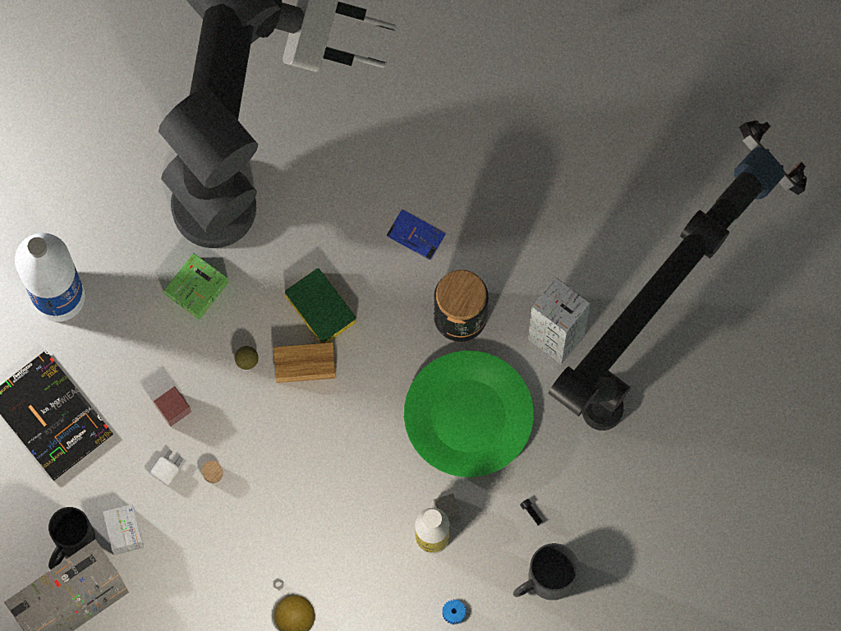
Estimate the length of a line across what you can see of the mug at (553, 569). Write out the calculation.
Physical size ≈ 9.3 cm
Endpoints: (540, 596), (566, 546)
Size in the image = sqrt((566 - 540)^2 + (596 - 546)^2) = 56 px
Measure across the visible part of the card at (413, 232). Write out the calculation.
Physical size ≈ 8.5 cm
Endpoints: (394, 222), (438, 246)
Size in the image = sqrt((438 - 394)^2 + (246 - 222)^2) = 50 px
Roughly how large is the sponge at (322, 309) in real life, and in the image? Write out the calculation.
Physical size ≈ 11.3 cm
Endpoints: (300, 280), (340, 333)
Size in the image = sqrt((340 - 300)^2 + (333 - 280)^2) = 66 px
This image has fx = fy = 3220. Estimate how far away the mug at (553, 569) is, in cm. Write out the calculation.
Depth = focal length * physical size / size in the image = 3220 * 9.3 / 56 = 534.8 cm
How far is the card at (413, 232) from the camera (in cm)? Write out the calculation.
Depth = focal length * physical size / size in the image = 3220 * 8.5 / 50 = 547.4 cm
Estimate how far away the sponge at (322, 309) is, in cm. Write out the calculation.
Depth = focal length * physical size / size in the image = 3220 * 11.3 / 66 = 551.3 cm
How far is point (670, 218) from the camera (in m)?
5.413
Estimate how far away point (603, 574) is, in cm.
526.1
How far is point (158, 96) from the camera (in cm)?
546.9
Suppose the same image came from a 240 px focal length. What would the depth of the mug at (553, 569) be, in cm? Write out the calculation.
Depth = focal length * physical size / size in the image = 240 * 9.3 / 56 = 39.9 cm
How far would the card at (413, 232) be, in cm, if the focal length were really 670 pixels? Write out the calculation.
Depth = focal length * physical size / size in the image = 670 * 8.5 / 50 = 113.9 cm
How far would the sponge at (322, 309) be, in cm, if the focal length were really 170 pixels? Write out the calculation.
Depth = focal length * physical size / size in the image = 170 * 11.3 / 66 = 29.1 cm
